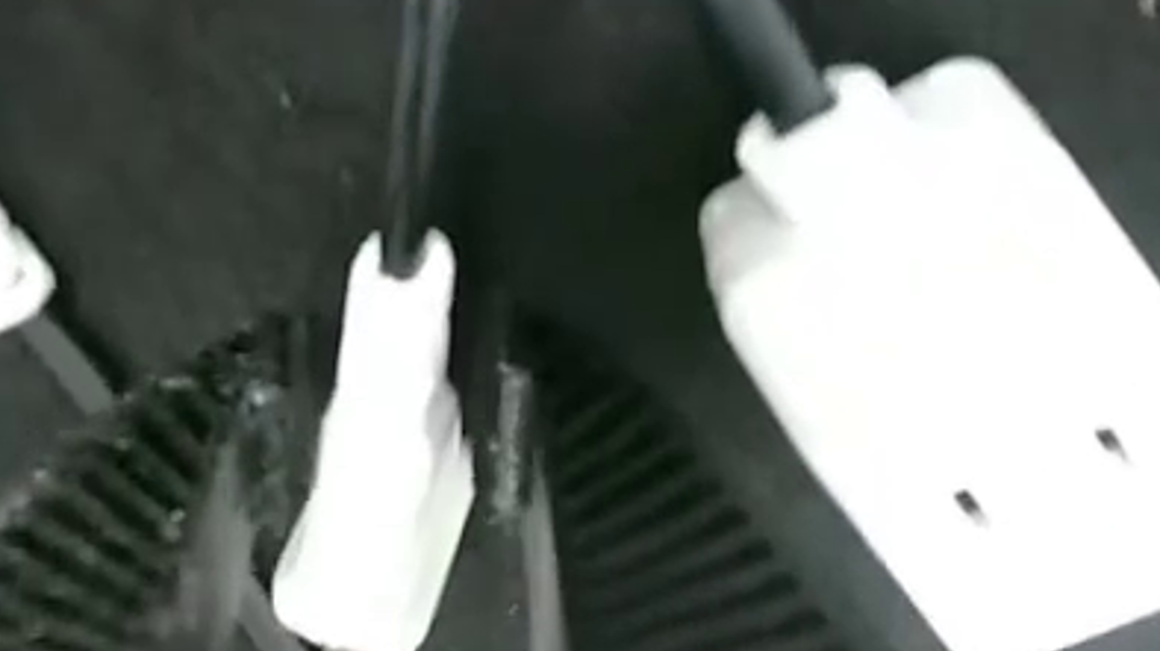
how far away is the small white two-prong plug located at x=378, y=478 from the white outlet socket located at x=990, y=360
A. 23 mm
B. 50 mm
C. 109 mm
B.
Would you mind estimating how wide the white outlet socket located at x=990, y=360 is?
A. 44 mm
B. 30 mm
B.
